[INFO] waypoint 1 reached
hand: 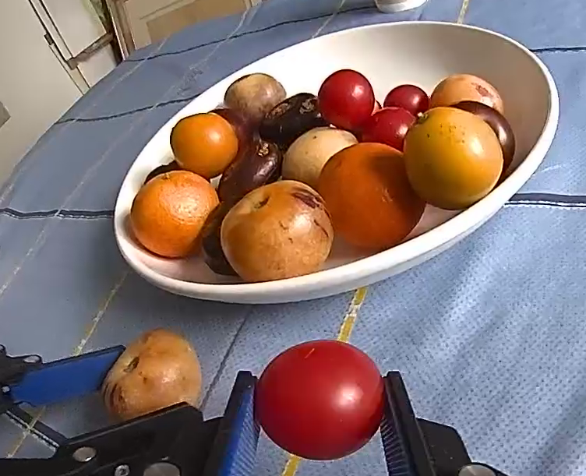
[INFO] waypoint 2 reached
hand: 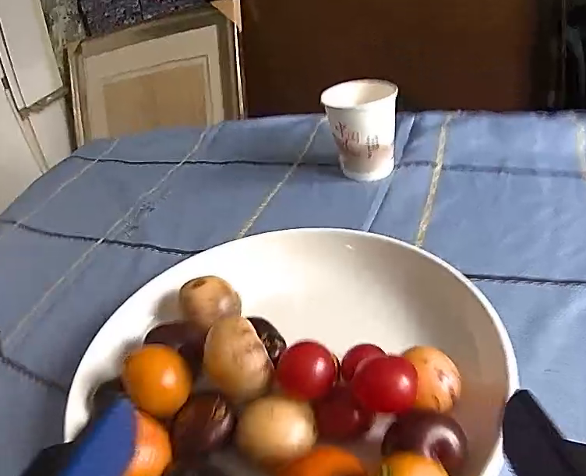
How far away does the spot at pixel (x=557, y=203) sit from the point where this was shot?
0.384 metres.

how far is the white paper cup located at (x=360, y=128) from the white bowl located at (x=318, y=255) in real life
0.152 metres.

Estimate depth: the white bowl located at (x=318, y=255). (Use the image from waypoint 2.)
0.346 metres.

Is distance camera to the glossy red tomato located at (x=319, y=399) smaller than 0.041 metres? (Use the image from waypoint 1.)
No.

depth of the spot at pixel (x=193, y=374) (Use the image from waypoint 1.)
0.187 metres.

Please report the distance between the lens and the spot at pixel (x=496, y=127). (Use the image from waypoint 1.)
0.189 metres.

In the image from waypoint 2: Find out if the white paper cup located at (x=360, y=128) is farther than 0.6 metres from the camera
No.

